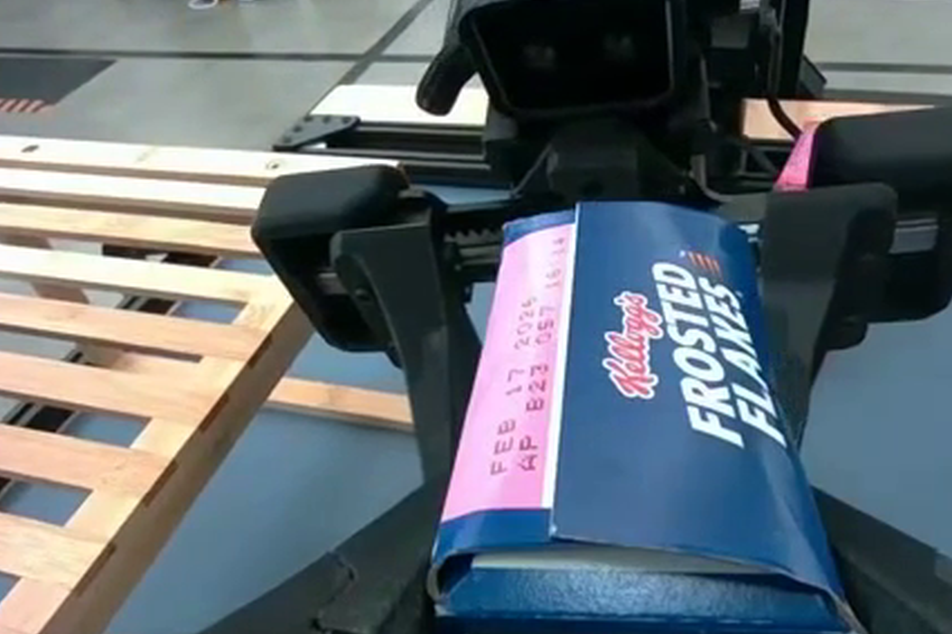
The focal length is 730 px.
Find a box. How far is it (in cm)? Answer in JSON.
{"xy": [641, 608], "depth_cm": 7.0}
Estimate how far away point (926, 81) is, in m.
2.286
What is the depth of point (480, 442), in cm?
8.7
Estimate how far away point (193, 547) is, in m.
0.381
